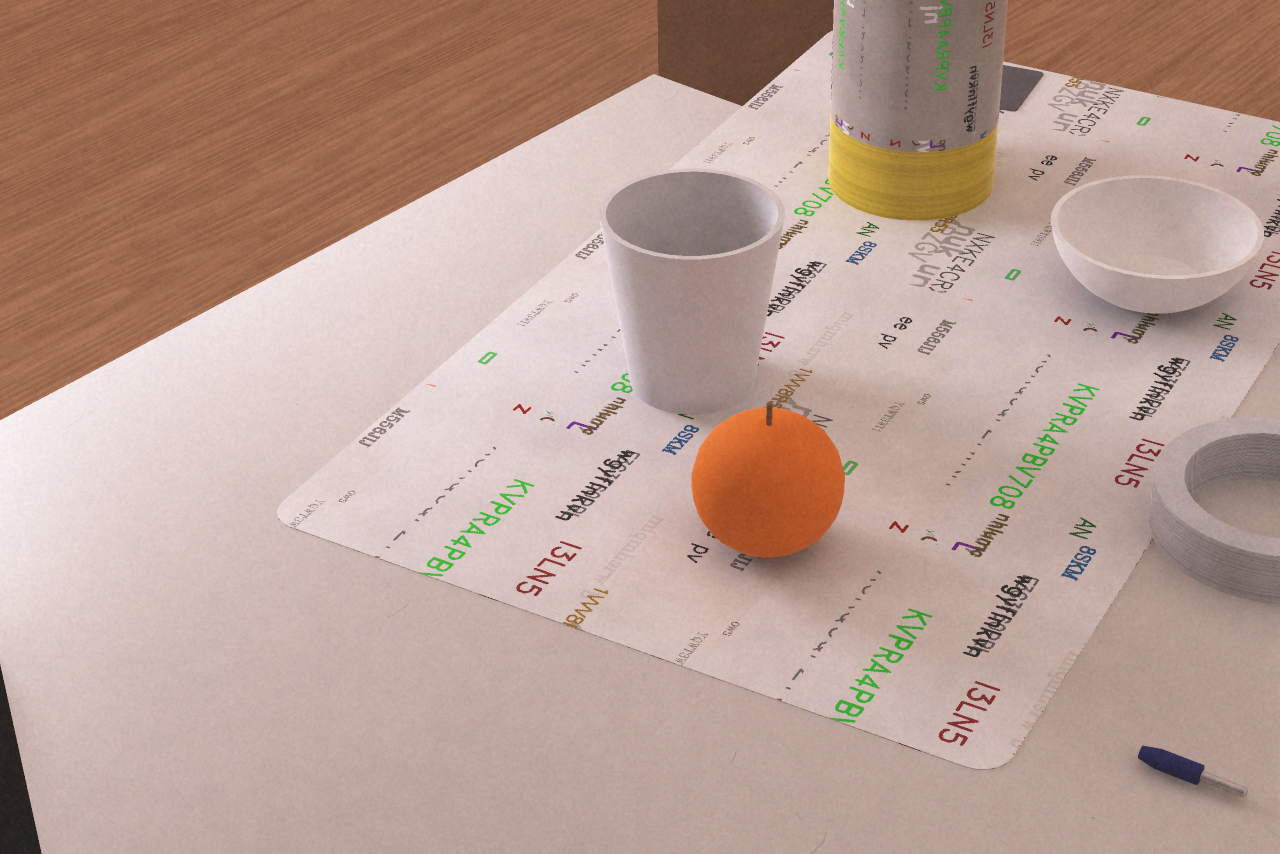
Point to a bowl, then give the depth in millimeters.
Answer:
(1155, 241), 1188 millimeters

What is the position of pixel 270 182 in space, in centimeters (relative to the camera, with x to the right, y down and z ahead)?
(-39.7, -26.3, 253.6)

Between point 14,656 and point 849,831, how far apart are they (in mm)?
343

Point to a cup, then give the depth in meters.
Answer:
(692,299), 1.036 meters

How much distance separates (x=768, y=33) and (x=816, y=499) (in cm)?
165.6

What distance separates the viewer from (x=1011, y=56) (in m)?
2.763

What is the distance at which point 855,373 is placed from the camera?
1.108 m

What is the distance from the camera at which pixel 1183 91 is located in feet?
8.797

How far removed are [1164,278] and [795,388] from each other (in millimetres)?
181

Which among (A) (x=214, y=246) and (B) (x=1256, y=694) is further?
(A) (x=214, y=246)

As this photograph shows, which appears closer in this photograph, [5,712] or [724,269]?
[5,712]

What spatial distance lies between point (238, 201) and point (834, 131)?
1.375m

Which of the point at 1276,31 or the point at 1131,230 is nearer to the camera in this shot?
the point at 1131,230

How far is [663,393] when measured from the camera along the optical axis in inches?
42.42

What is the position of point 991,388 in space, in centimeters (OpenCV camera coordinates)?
(16.3, -1.8, 109.6)

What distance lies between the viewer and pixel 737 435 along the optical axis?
96.7 cm

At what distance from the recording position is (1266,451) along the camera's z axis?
102.5 centimetres

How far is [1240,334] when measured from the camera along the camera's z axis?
1131mm

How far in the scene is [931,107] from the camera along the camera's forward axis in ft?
3.906
